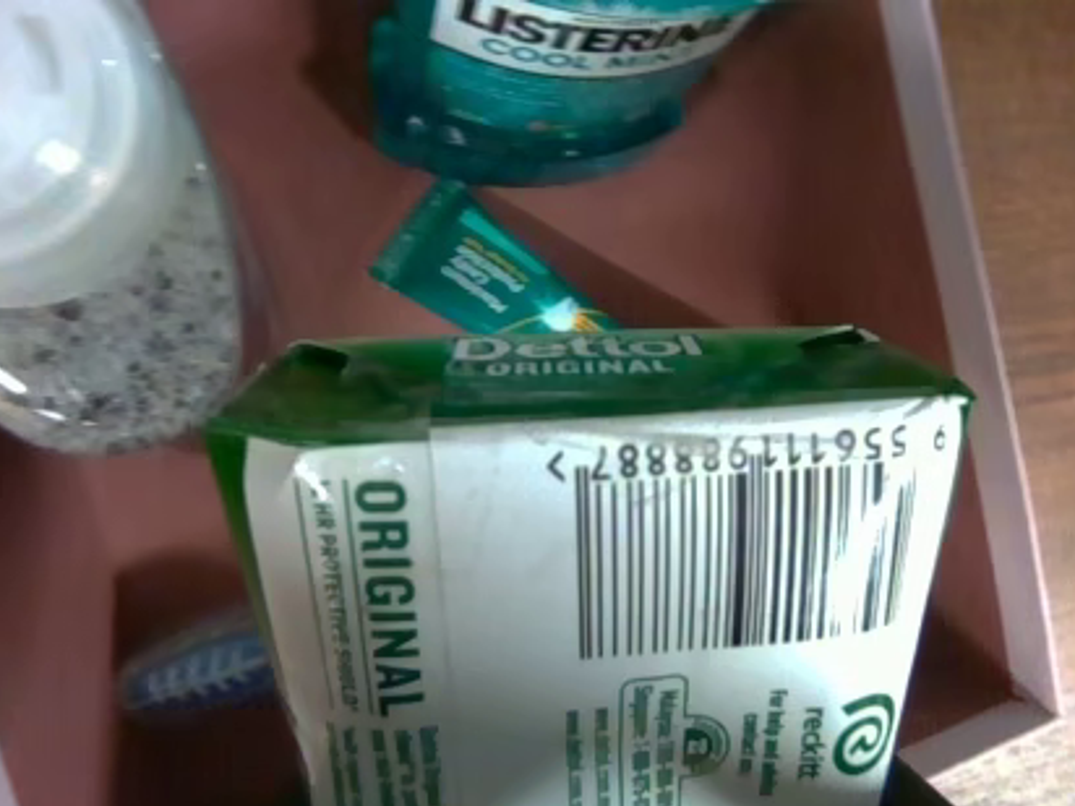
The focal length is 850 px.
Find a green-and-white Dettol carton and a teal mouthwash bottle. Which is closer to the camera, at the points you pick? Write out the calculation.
Green-and-white Dettol carton: at (593, 530), depth ≈ 5.9 cm
Teal mouthwash bottle: at (530, 87), depth ≈ 17.0 cm
Depths: 5.9 < 17.0
Closer to the camera: green-and-white Dettol carton
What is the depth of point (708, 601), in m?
0.063
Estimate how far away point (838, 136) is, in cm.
20.1
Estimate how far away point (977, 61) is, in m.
0.275
